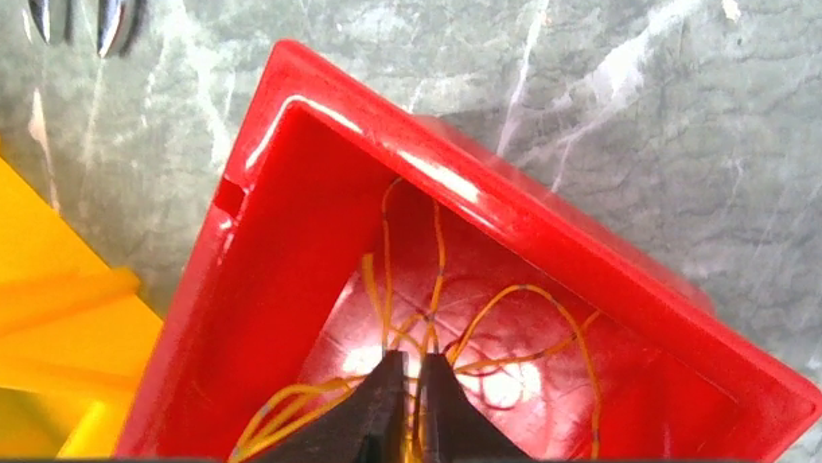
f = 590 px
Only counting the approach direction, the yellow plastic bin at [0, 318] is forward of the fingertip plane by 1.2 in.
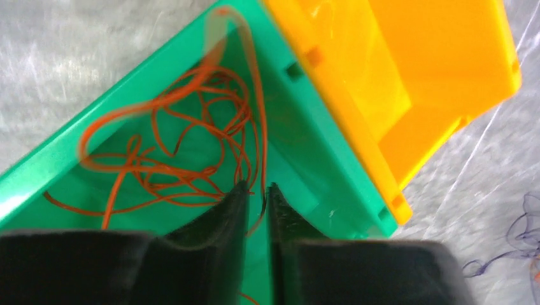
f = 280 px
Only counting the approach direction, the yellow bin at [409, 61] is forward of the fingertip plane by 4.2 in.
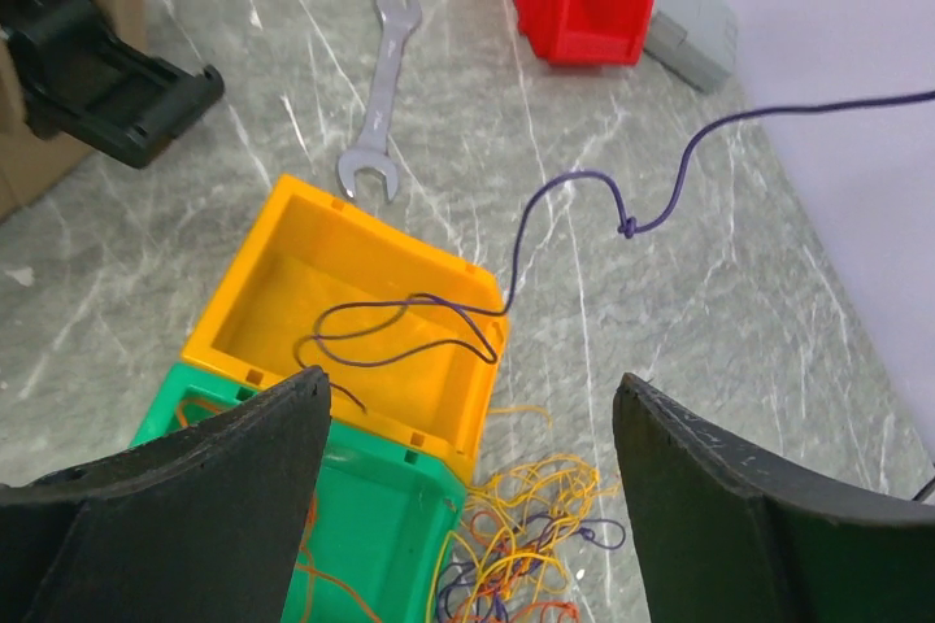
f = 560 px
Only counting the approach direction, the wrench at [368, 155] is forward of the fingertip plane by 11.2 in.
